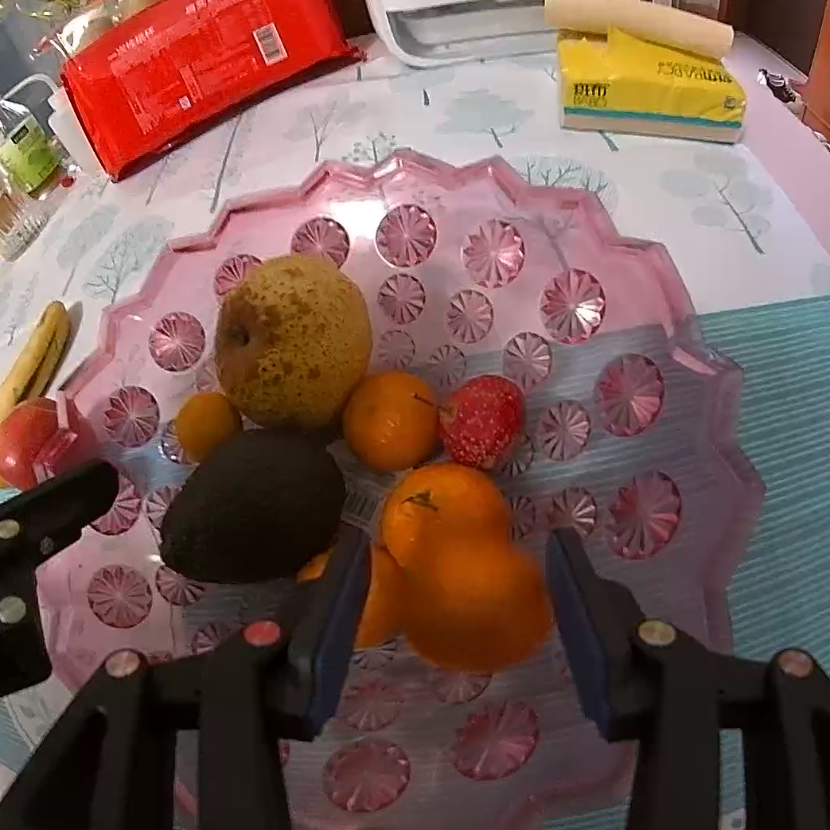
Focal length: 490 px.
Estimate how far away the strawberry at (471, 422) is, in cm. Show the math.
Physical size ≈ 3.0 cm
Edges: (442, 422), (524, 422)
Size in the image = 524 - 442 = 82 px
Depth = focal length * physical size / size in the image = 490 * 3.0 / 82 = 17.9 cm
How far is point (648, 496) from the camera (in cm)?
14.7
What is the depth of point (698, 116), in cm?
26.6
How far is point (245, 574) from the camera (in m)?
0.159
